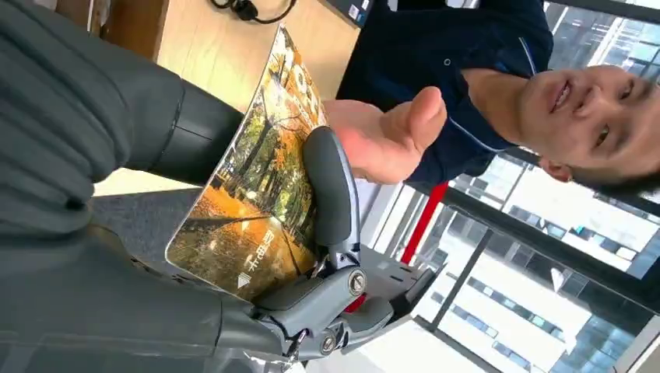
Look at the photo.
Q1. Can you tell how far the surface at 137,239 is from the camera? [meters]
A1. 1.347m.

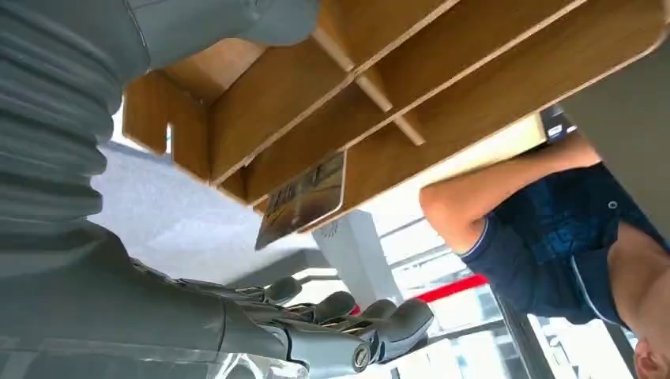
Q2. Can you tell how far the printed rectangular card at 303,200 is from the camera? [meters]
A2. 0.168m.

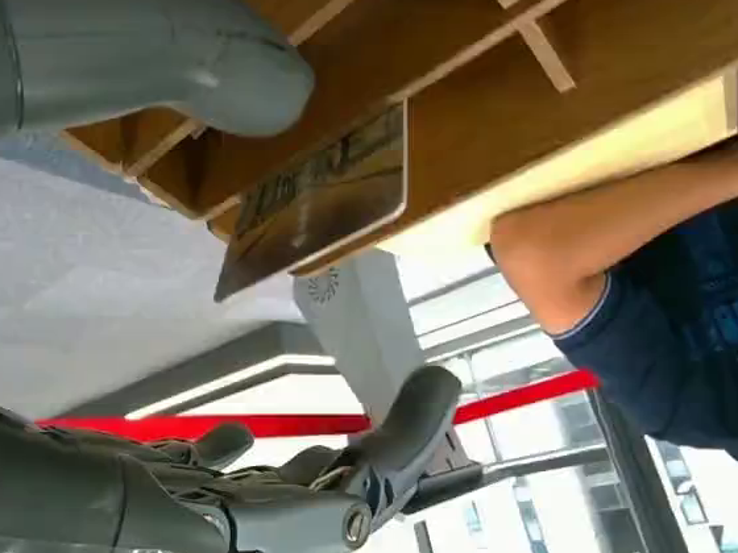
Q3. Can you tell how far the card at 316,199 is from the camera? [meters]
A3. 0.136m.

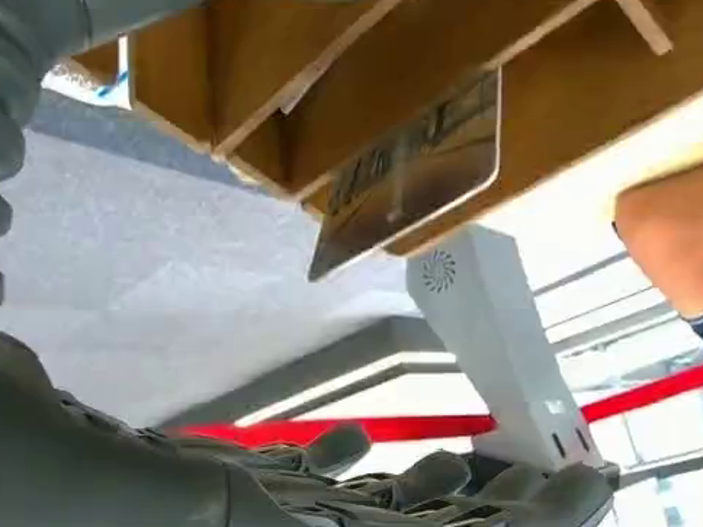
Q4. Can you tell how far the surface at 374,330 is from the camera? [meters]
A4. 3.339m.

